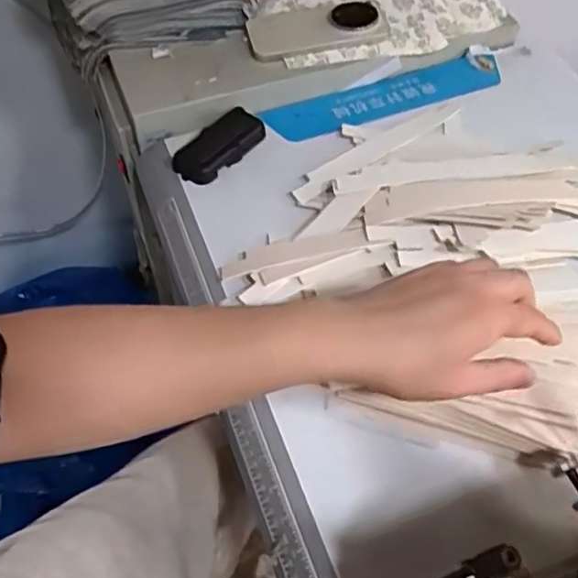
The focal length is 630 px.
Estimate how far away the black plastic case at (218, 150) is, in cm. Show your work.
Edge pixels: (181, 177), (259, 118)
True size ≈ 10.8 cm
Size in the image = √((259 − 181)² + (177 − 118)²) = 98 px
Depth = focal length × true size / size in the image = 630 × 10.8 / 98 = 69.4 cm
